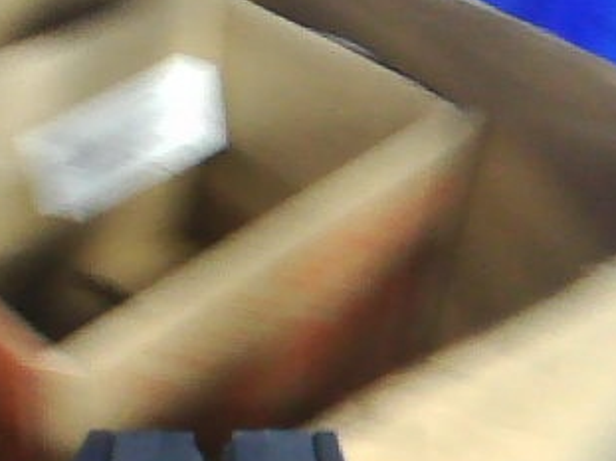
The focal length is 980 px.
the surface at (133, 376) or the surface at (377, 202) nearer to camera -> the surface at (133, 376)
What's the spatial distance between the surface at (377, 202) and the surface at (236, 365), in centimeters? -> 7.9 cm
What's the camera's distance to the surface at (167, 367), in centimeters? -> 29.8 cm
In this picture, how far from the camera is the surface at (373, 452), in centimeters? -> 23.7 cm
